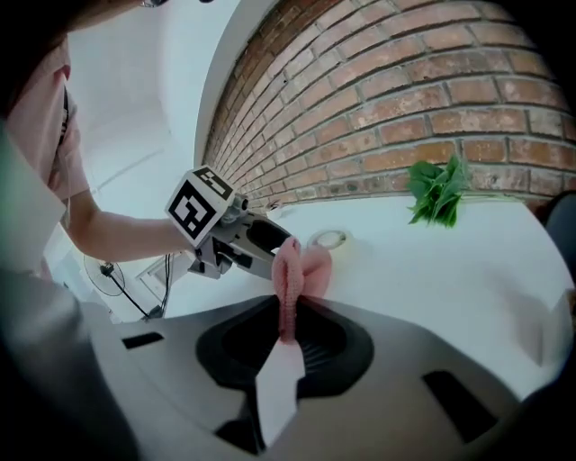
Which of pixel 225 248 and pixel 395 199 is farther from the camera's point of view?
pixel 395 199

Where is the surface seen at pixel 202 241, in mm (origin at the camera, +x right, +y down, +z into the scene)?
(-100, 16, 143)

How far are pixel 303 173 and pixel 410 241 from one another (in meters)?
0.413

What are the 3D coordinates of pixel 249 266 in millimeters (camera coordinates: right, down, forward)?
(-47, 48, 162)

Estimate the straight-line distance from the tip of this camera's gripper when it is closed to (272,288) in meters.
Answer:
0.114

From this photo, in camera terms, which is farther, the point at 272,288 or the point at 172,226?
the point at 272,288

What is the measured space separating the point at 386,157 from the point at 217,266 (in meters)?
0.409

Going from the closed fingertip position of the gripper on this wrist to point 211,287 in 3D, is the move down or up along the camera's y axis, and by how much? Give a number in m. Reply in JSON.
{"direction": "down", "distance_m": 0.086}

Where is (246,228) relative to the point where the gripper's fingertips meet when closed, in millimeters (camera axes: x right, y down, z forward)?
(-53, -53, 85)

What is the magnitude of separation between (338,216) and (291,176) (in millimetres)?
297

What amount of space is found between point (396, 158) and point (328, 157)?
19.3cm

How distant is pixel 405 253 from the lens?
15.1 cm

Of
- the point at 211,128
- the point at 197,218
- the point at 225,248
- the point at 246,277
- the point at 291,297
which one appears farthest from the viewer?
the point at 211,128

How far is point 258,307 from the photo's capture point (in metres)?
0.079

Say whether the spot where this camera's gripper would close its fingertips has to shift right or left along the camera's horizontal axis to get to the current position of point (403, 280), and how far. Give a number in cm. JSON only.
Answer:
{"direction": "right", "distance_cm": 14.0}

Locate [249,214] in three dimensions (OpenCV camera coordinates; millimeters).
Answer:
(-64, -23, 224)

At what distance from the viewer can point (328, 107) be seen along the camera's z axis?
0.285m

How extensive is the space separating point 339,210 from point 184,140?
150.9 cm

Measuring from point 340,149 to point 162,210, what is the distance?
7.695 ft

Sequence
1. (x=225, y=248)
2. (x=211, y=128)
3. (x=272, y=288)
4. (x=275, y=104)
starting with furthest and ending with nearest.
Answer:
1. (x=211, y=128)
2. (x=275, y=104)
3. (x=272, y=288)
4. (x=225, y=248)

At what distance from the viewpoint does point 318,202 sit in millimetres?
511

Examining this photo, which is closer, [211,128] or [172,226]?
[172,226]

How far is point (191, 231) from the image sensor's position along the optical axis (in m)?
0.138

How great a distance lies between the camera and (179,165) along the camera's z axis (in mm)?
1645

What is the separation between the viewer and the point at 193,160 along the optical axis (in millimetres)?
1111

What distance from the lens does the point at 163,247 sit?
0.526ft

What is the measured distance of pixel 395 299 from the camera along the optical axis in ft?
0.364
